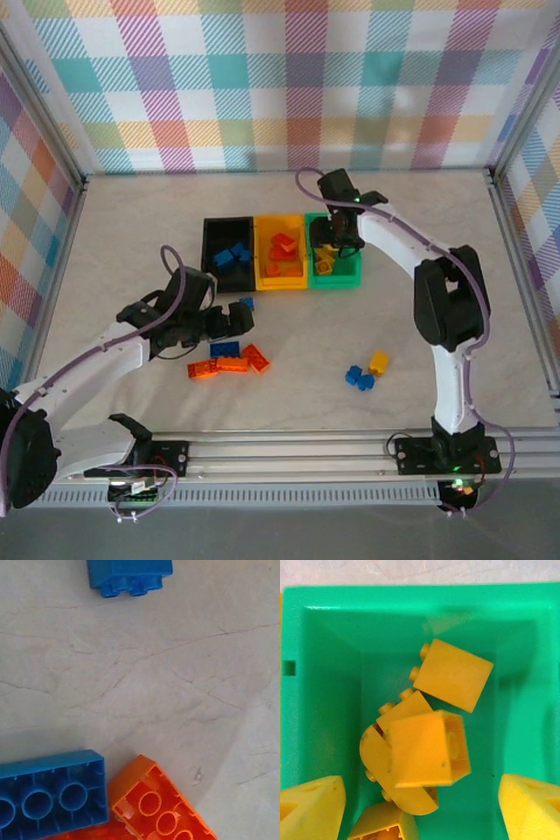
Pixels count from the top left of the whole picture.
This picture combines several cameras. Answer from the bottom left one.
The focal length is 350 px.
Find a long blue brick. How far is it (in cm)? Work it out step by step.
Position in the image: (30, 789)
Endpoints: (24, 760), (42, 838)
Size in pixels = √((42 - 24)² + (838 - 760)²) = 80 px
Actual size ≈ 3.5 cm
Distance from the camera = focal length × actual size / size in pixels = 350 × 3.5 / 80 = 15.3 cm
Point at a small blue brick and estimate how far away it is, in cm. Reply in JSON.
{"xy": [128, 561], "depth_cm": 15.4}
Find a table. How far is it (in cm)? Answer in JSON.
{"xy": [233, 672], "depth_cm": 22.3}
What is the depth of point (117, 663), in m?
0.188
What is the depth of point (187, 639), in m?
0.206
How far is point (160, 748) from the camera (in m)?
0.203
